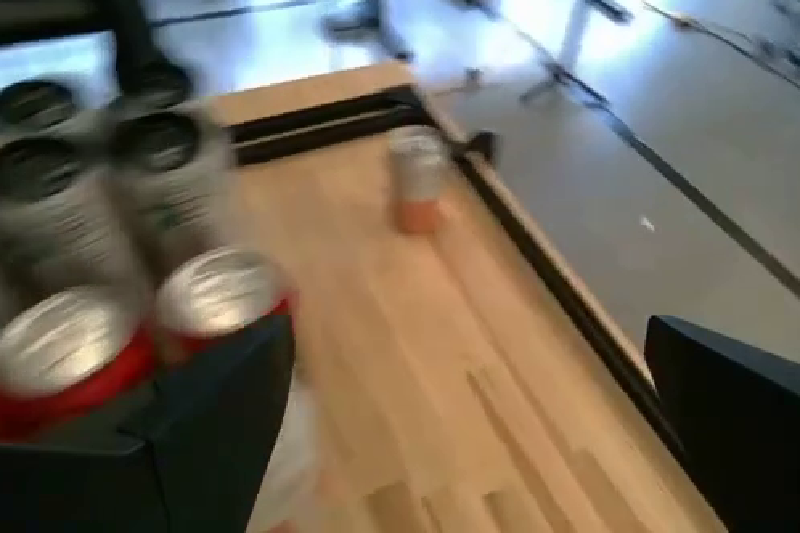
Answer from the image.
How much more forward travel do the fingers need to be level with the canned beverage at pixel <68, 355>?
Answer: 10.4 centimetres.
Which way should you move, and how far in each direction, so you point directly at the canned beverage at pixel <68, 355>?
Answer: 17.6 centimetres left, then 7.4 centimetres down.
